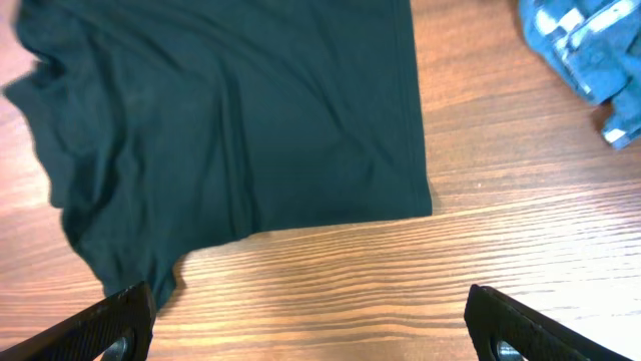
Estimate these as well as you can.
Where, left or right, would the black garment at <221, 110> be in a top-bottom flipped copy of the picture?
left
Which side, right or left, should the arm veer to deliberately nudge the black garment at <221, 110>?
left
